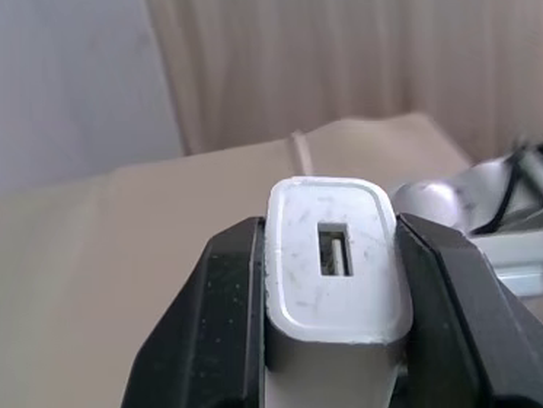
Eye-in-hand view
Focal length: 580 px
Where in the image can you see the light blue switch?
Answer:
I can't find the light blue switch in this picture.
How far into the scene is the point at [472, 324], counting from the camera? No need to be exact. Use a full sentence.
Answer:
The range from the camera to the point at [472, 324] is 7 centimetres.
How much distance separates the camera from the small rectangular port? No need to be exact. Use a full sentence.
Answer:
The camera is separated from the small rectangular port by 9 centimetres.
